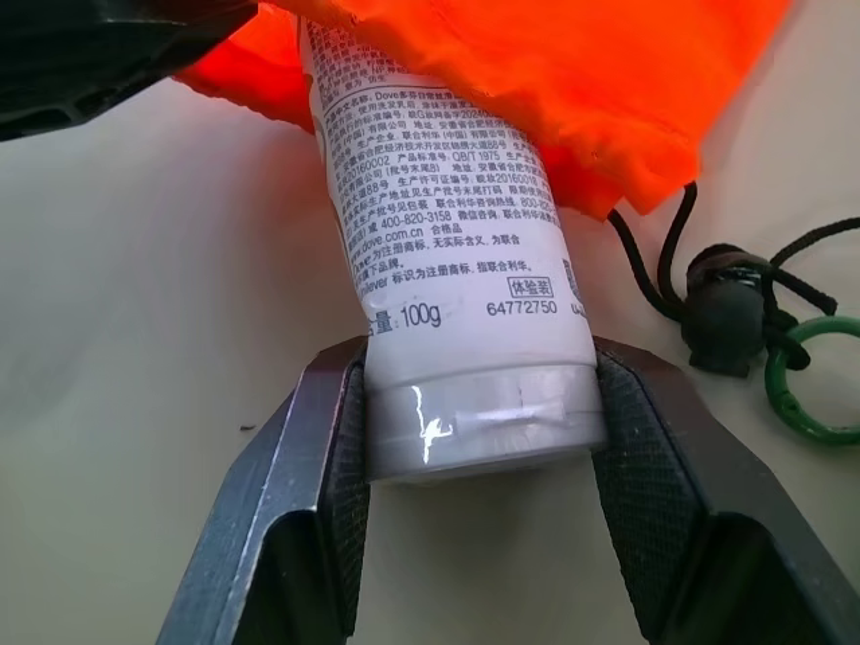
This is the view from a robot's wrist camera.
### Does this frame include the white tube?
yep

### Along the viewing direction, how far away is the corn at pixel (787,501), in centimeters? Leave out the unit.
no corn visible

